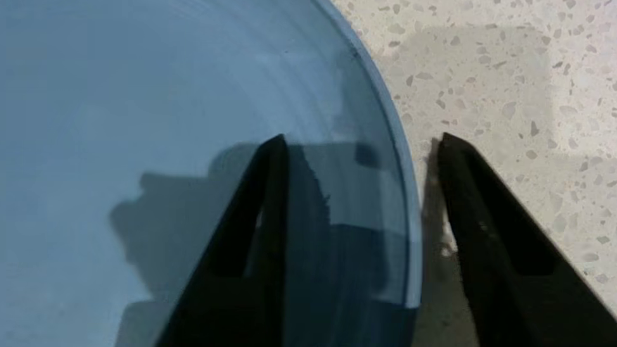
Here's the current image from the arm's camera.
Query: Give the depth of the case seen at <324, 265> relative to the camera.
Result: I don't see the case anywhere in the frame.
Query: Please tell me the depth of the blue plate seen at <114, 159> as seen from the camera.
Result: 4.2in
